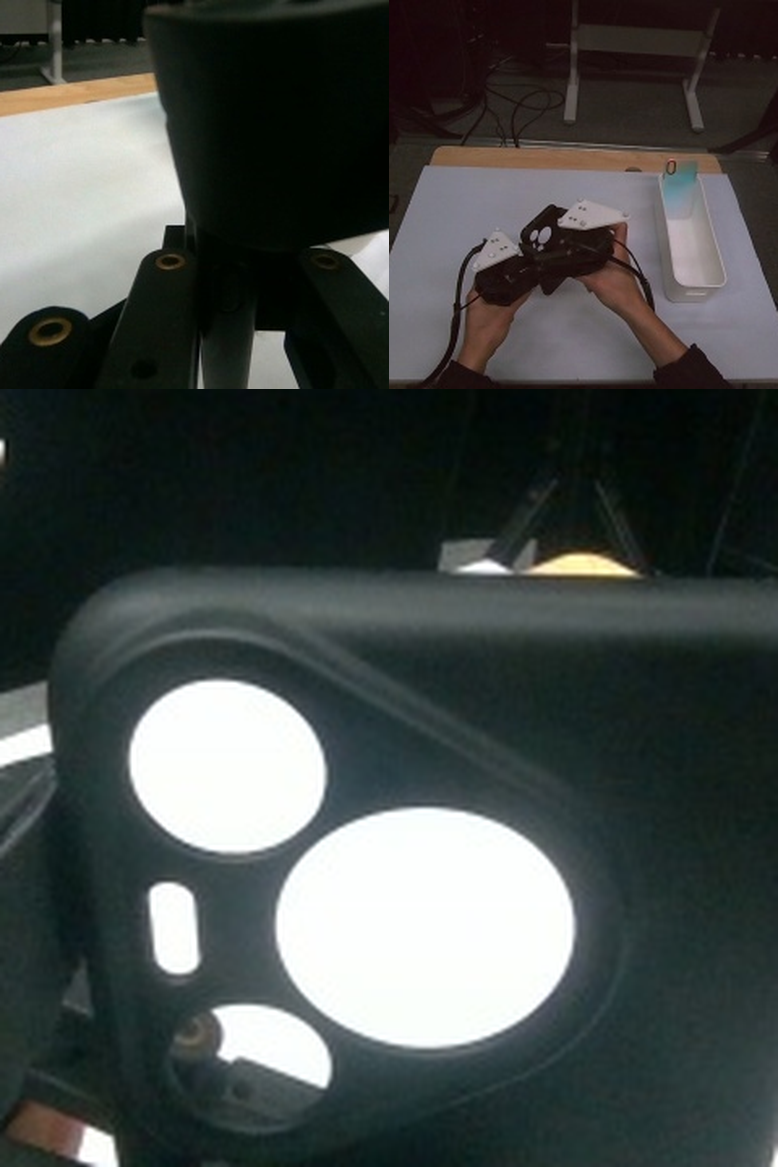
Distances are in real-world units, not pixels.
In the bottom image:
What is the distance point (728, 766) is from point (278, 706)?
0.138ft

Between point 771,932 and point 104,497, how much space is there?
3.704 feet

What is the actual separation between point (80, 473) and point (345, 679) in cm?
109.5

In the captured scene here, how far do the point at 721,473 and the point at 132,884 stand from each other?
147.1cm

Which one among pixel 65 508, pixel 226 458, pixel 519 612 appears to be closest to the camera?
pixel 519 612

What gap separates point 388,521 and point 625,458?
0.425 m

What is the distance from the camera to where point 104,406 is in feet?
3.320

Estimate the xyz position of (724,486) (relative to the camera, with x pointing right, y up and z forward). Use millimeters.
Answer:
(531, 464, 1364)

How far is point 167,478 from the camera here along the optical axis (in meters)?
1.114

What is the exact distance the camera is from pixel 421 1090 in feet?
0.294

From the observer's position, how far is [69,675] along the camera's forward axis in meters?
0.079

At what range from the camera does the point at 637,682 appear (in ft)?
0.257

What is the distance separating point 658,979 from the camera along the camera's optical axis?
0.284 ft

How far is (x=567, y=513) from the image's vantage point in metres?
1.517

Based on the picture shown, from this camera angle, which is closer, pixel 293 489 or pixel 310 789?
pixel 310 789

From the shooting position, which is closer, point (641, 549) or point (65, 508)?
point (65, 508)

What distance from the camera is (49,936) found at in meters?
0.083

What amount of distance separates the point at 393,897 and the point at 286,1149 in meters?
0.030

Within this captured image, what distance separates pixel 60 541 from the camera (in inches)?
42.05

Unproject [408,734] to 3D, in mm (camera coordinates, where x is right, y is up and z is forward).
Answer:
(2, 4, 80)

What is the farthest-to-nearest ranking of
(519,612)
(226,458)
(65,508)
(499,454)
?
(499,454)
(226,458)
(65,508)
(519,612)

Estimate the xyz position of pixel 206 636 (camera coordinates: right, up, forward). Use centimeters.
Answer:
(-1.6, 1.3, 7.7)

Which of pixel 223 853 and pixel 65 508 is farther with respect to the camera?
pixel 65 508
